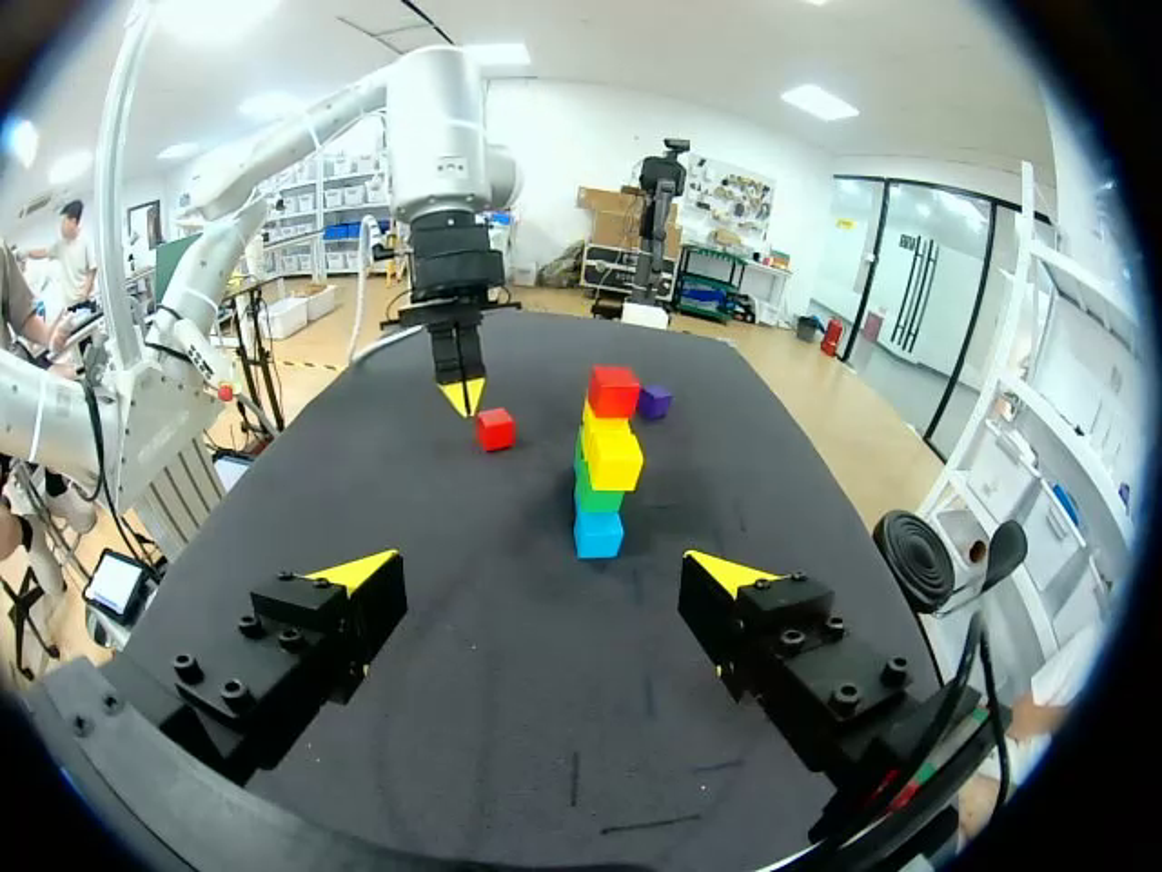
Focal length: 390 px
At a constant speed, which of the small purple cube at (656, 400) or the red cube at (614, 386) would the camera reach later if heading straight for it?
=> The small purple cube.
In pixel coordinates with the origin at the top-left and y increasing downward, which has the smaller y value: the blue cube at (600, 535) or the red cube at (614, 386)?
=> The red cube.
